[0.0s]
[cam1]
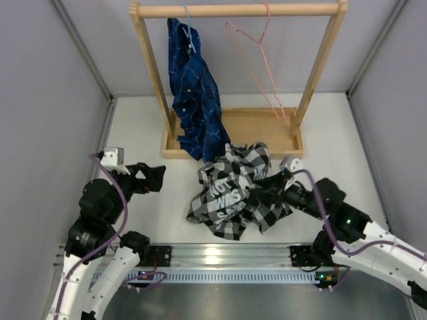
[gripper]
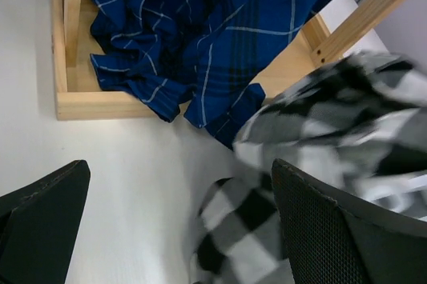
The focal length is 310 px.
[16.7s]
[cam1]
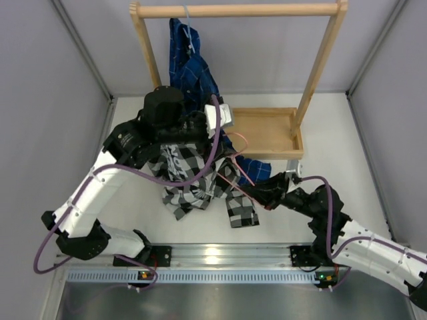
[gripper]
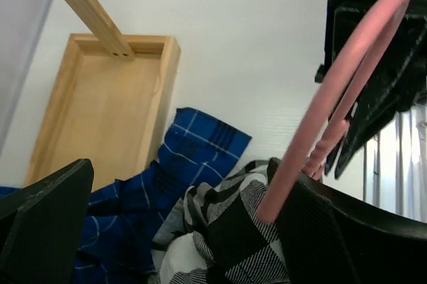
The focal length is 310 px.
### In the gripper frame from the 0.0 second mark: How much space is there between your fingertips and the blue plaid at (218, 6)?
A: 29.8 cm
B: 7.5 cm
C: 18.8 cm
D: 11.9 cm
A

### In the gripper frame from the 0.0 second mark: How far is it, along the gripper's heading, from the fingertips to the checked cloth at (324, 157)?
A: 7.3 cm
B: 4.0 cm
A

